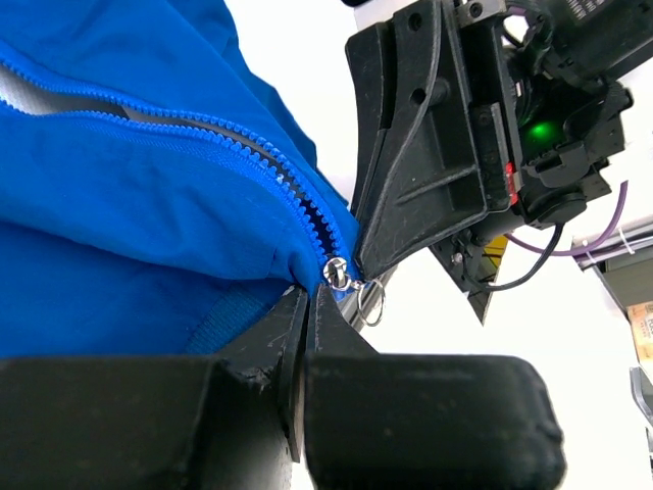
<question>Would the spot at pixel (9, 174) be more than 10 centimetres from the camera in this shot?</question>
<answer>yes</answer>
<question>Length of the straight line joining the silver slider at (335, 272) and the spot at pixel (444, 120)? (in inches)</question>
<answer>4 inches</answer>
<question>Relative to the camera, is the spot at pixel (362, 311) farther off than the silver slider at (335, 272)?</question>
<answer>yes</answer>
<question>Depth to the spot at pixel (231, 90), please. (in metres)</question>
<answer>0.19 metres</answer>
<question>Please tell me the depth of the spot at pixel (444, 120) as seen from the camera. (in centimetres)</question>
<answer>19 centimetres</answer>
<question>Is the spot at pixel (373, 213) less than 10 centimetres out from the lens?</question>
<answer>no</answer>
